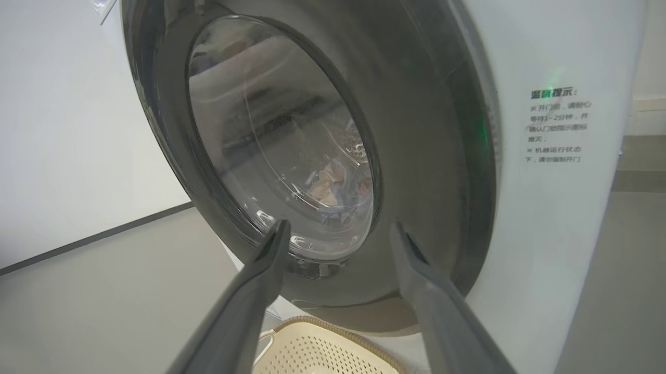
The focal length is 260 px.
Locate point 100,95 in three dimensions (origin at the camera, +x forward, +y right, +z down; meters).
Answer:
(1.088, -1.037, -0.417)

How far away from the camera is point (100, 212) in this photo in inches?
48.75

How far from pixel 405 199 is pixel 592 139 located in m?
0.105

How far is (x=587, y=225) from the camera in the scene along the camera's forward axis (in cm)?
15.2

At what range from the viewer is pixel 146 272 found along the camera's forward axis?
983 millimetres

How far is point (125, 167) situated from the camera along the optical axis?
122.5 centimetres

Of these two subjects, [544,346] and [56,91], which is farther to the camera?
[56,91]

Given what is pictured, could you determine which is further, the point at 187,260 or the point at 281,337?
the point at 187,260

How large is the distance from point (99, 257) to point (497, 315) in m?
1.663

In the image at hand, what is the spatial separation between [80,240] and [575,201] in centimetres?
185.1

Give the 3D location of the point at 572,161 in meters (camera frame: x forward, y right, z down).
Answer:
(0.142, 0.138, -0.015)

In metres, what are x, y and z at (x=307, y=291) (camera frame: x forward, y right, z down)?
(0.322, -0.032, 0.132)

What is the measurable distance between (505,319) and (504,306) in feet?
0.058

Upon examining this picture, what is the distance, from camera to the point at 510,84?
0.463 ft

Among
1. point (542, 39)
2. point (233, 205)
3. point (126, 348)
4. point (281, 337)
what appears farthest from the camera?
point (126, 348)

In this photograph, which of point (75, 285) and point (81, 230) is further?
point (81, 230)

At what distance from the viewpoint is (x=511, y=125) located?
0.151 m

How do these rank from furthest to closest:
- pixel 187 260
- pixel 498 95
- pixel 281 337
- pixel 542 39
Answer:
pixel 187 260 → pixel 281 337 → pixel 498 95 → pixel 542 39

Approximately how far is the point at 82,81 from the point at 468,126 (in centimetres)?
153.6

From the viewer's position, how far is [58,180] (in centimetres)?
112.3

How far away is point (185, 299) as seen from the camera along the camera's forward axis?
2.602 ft

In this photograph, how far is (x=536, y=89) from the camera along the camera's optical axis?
0.136 meters

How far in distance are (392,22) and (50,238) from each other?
1.805 m
